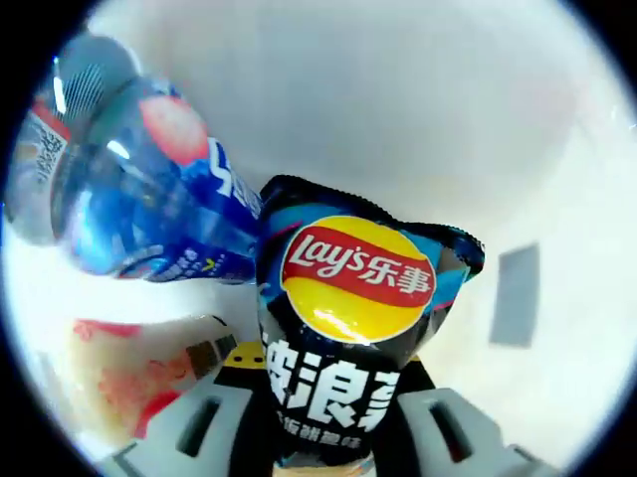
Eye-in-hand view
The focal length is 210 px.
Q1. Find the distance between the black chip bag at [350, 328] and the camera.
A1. About 53 millimetres

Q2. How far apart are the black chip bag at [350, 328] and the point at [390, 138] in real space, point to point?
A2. About 102 millimetres

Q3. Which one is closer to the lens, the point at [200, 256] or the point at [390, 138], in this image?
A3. The point at [200, 256]

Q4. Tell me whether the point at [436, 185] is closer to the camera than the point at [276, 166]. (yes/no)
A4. Yes

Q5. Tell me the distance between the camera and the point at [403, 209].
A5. About 118 millimetres

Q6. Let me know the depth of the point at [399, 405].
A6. About 47 millimetres

